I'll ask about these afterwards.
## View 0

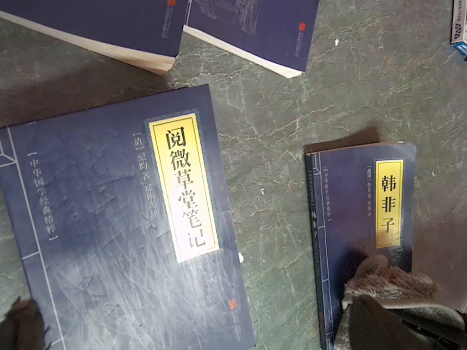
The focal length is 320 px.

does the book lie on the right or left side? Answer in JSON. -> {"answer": "left"}
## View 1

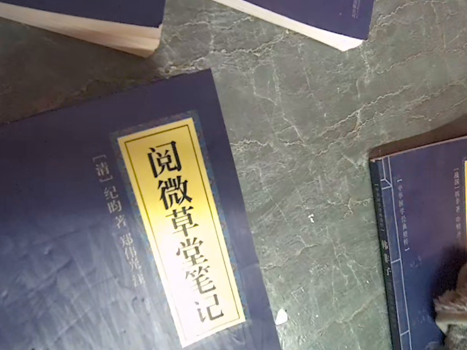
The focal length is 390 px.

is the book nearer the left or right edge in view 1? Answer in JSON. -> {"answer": "left"}
